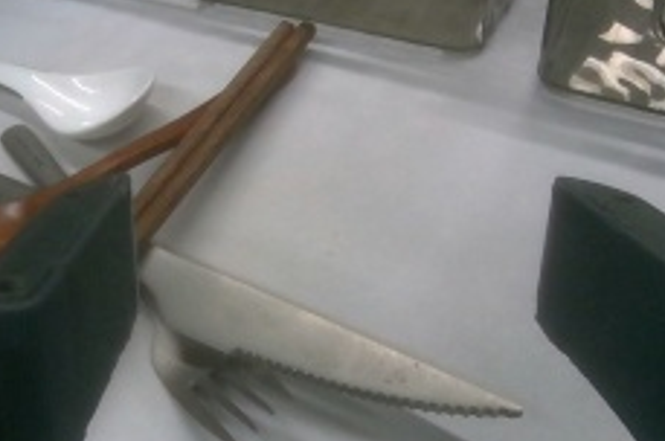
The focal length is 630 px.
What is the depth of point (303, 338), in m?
0.164
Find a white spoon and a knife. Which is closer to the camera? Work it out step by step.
White spoon: pixel (88, 105), depth: about 25.8 cm
Knife: pixel (216, 308), depth: about 17.7 cm
Comparison: 17.7 < 25.8
Closer to the camera: knife
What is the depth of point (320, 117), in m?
0.247
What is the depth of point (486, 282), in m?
0.185
